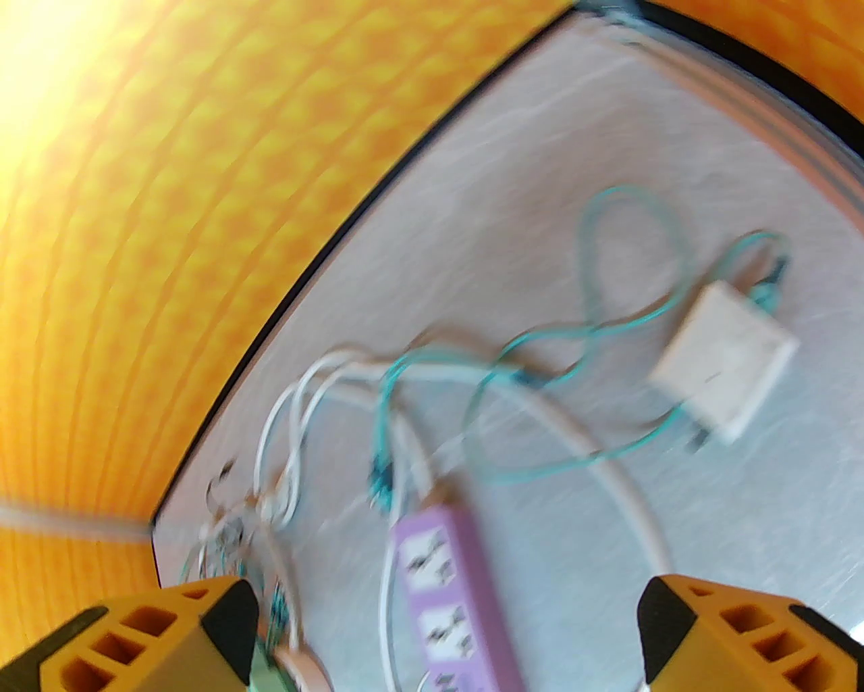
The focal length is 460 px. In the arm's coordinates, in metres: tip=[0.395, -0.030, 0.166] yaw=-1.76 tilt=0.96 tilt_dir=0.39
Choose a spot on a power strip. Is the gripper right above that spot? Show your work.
Power strip: pixel (466, 645)
Spot straight below the gripper: (629, 528)
Offset right in the image ≈ -0.089 m
Offset up in the image ≈ -0.069 m
Image right, in the arm's axes = (cos(yaw), sin(yaw)) = (cos(-1.76), sin(-1.76)) = (-0.188, -0.982)
Image up, in the arm's axes = (-sin(yaw), cos(yaw)) = (0.982, -0.188)
Move = offset right × image right + offset up × image up = -0.089 × (-0.188, -0.982) + (-0.069) × (0.982, -0.188) = (-0.051, 0.100) m
Target = tip + move = (0.395, -0.030) + (-0.051, 0.100) = (0.344, 0.070) m
Length of the move = √((-0.051)² + 0.100²) = 0.112 m
Lined up (within 0.02 m)? 0.112 ≥ 0.02, so no
